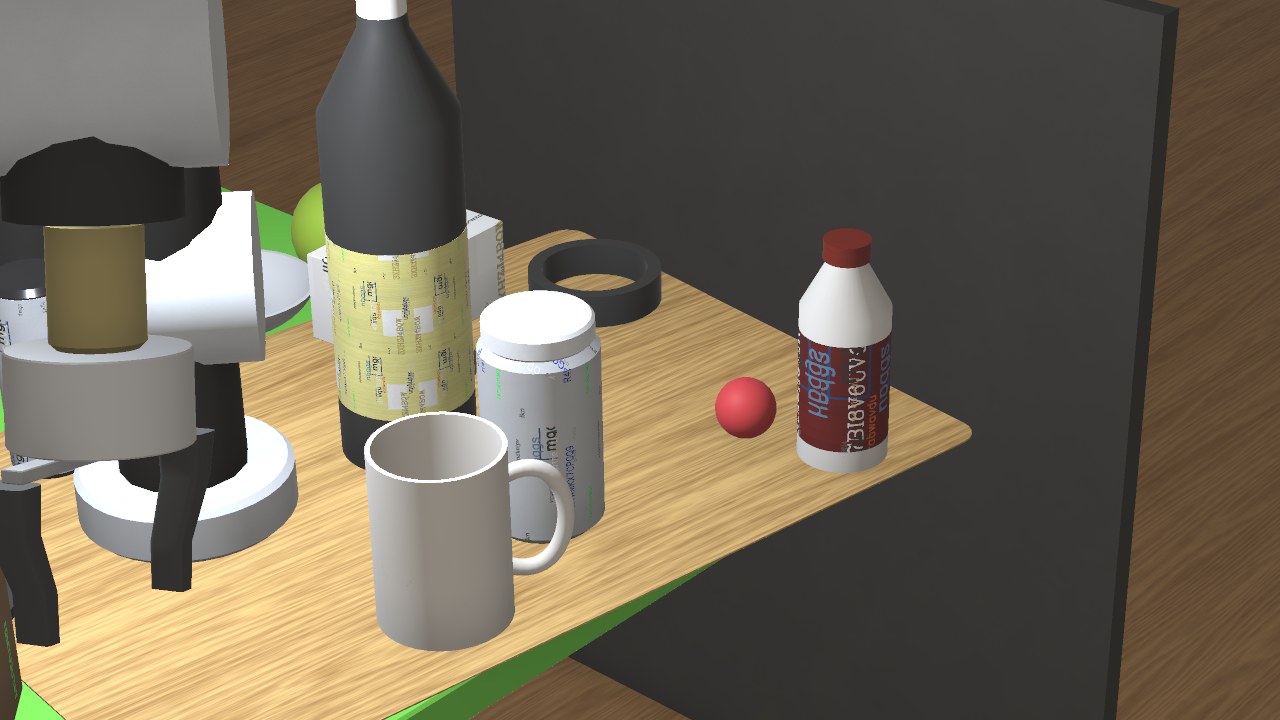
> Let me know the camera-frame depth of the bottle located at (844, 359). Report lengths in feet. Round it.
5 ft.
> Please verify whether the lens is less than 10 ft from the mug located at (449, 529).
Yes.
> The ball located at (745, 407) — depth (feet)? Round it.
5 ft.
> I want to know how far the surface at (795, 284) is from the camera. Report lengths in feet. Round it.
7 ft.
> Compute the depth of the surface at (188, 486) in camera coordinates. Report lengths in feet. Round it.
4 ft.
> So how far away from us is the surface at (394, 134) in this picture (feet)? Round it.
5 ft.
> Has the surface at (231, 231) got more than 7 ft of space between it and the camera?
No.
